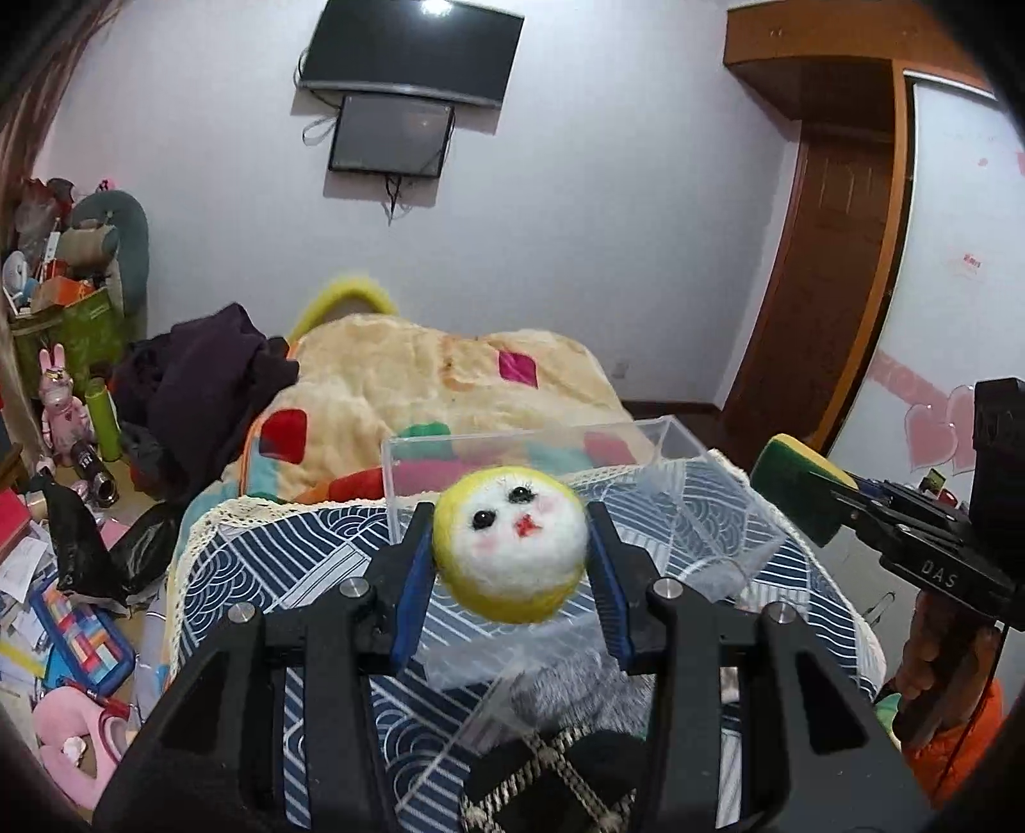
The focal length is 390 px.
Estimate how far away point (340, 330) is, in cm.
73.2
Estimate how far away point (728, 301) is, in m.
1.99
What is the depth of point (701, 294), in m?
1.90
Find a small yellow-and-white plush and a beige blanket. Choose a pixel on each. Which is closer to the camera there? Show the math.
Small yellow-and-white plush: at (510, 530), depth ~ 9.7 cm
Beige blanket: at (375, 377), depth ~ 66.7 cm
Comparison: 9.7 < 66.7
Closer to the camera: small yellow-and-white plush
